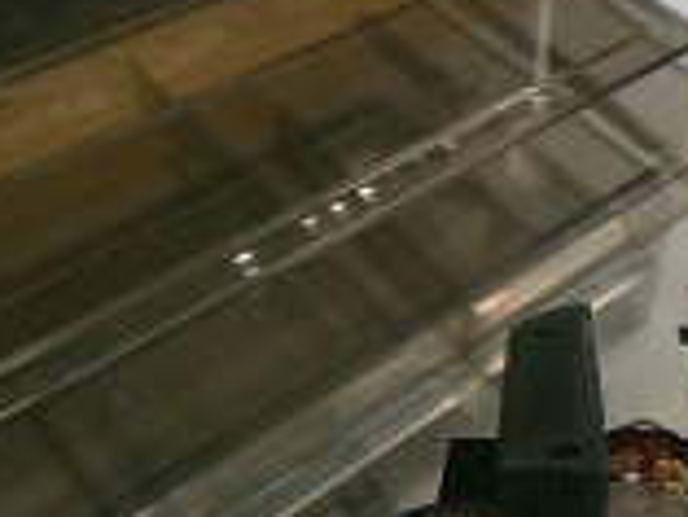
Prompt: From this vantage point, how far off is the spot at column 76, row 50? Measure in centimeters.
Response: 26 centimeters

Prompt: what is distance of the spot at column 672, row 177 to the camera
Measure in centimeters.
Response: 21 centimeters

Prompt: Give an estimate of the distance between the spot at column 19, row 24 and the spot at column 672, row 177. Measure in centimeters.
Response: 16 centimeters

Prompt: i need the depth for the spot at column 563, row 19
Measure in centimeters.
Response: 23 centimeters

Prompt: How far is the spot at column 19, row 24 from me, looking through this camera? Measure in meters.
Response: 0.25 meters

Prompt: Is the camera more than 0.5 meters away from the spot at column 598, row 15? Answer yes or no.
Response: no

